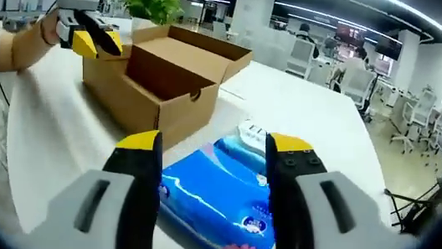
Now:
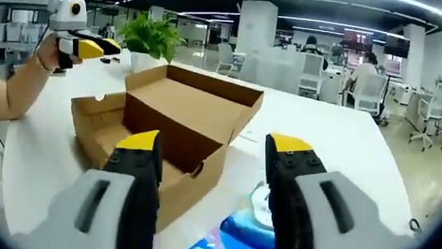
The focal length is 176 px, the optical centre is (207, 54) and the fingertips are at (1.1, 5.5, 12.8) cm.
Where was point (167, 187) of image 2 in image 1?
[169, 103]
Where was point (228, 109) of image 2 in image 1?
[220, 61]
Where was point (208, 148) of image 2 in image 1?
[203, 84]
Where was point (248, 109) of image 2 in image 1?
[236, 63]
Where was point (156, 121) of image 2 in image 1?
[159, 66]
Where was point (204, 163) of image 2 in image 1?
[201, 93]
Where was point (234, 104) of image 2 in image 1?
[225, 59]
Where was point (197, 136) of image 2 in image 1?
[194, 76]
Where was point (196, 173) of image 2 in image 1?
[194, 98]
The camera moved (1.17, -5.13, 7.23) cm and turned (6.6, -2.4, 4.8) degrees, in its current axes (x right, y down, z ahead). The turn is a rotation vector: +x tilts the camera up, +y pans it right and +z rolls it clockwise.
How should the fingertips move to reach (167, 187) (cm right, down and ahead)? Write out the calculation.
Match in image 1: (169, 103)
Lens distortion: too large to triangulate
Depth by eye ≈ 14.3 cm
Right of the camera ≈ -4.3 cm
Down from the camera ≈ 14.0 cm
Offset = (right, down, depth) - fingertips = (-4.3, 14.0, 14.3) - (1.1, 5.5, 12.8) = (-5.4, 8.5, 1.5) cm
Would the fingertips close on that exact spot? no
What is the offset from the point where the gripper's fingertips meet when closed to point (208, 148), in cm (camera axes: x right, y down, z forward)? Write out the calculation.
Match in image 1: (203, 84)
Lens distortion: too large to triangulate
Depth by eye ≈ 25.8 cm
Right of the camera ≈ 0.0 cm
Down from the camera ≈ 15.4 cm
Offset = (right, down, depth) - fingertips = (0.0, 15.4, 25.8) - (1.1, 5.5, 12.8) = (-1.1, 9.9, 13.0) cm
Would the fingertips close on that exact spot? no
